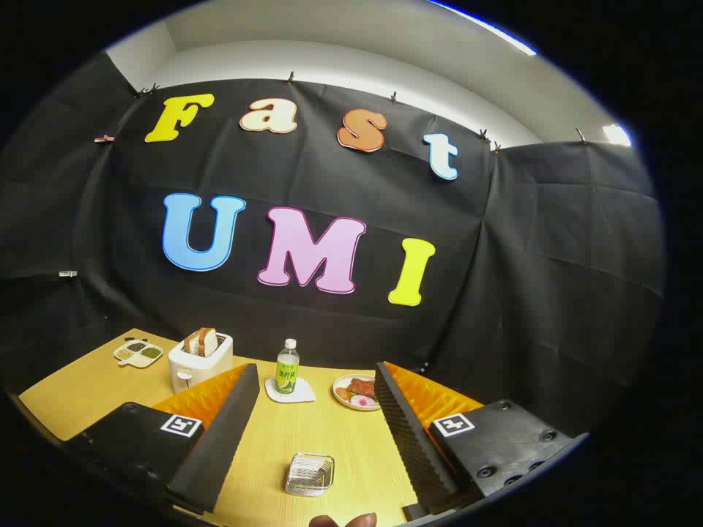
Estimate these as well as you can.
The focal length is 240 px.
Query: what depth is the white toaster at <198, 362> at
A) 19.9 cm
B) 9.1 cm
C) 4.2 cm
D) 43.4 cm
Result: D
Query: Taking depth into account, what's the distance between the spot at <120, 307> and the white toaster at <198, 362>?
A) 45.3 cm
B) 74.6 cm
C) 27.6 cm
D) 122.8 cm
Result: B
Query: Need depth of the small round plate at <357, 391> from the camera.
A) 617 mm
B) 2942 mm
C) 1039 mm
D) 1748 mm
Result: A
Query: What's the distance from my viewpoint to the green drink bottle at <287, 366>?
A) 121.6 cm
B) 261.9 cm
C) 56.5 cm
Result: C
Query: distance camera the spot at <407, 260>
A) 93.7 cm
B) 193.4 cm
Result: A
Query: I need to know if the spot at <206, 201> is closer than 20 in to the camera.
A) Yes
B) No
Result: B
